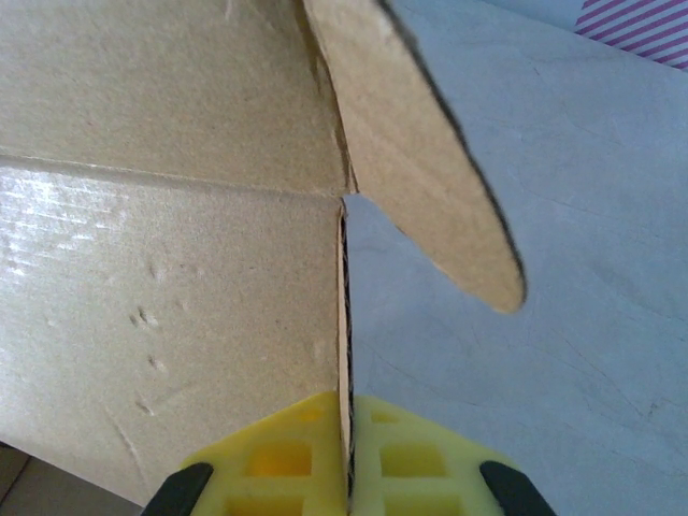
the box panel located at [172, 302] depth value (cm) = 12.0
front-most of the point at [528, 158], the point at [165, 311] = point at [165, 311]
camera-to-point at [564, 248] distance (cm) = 24.8
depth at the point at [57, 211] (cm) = 12.5
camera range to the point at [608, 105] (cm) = 29.7
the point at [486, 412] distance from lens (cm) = 21.1
